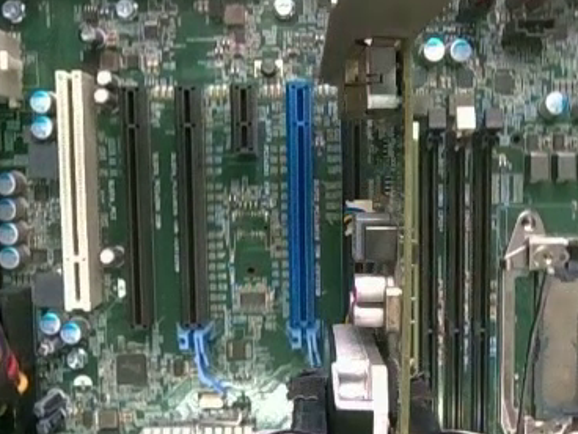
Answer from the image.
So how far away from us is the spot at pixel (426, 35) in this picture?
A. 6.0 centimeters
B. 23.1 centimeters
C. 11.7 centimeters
B.
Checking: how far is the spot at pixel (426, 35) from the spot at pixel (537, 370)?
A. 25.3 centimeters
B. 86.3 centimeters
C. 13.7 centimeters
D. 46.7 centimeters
C.
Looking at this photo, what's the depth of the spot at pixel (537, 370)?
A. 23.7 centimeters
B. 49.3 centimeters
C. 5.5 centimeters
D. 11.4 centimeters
A.
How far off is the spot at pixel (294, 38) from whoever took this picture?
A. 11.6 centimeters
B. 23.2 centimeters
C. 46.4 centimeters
B.
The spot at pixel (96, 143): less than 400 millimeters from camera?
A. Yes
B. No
A.
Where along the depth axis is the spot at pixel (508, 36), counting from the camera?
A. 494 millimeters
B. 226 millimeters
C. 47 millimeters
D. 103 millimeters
B.
